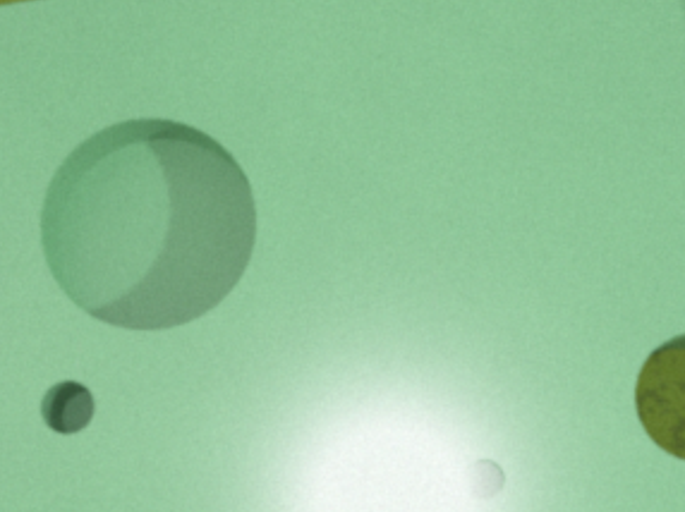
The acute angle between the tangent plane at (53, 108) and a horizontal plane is 0 degrees.
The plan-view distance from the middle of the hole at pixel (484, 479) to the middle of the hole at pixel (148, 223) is 8 cm.
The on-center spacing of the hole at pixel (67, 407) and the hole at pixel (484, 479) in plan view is 8 cm.
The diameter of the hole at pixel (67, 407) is 1 cm.
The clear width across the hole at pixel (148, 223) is 4 cm.
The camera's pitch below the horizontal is 78 degrees.
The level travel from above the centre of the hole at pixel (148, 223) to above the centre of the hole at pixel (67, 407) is 4 cm.
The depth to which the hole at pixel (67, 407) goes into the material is 2 cm.
